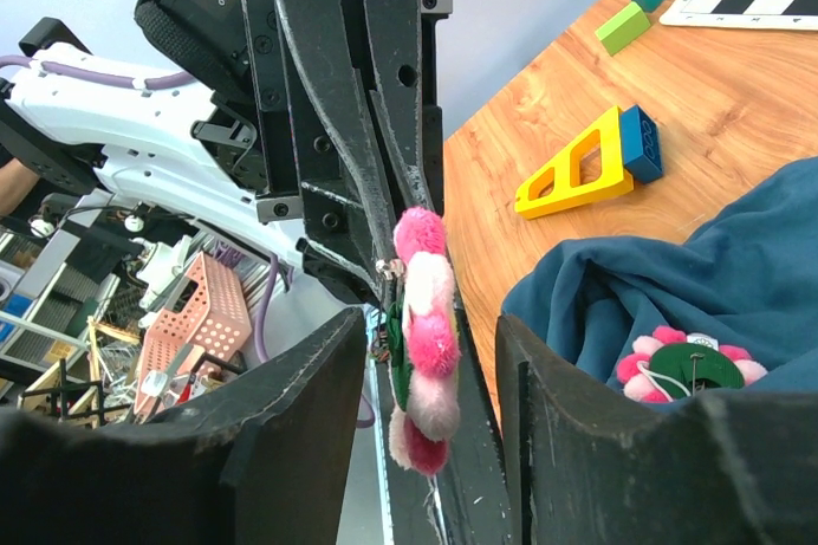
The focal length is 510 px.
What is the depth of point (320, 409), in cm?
9.7
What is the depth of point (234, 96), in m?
0.274
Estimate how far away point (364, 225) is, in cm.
17.6
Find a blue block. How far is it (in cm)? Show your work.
Location: (640, 134)
Opposite edges: (635, 107), (645, 183)
Size in the image = sqrt((645 - 635)^2 + (183 - 107)^2) = 77 px
Real size: about 6.9 cm
Distance = focal length * real size / size in the image = 510 * 6.9 / 77 = 45.7 cm
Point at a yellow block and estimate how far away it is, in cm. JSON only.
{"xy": [570, 195], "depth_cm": 45.5}
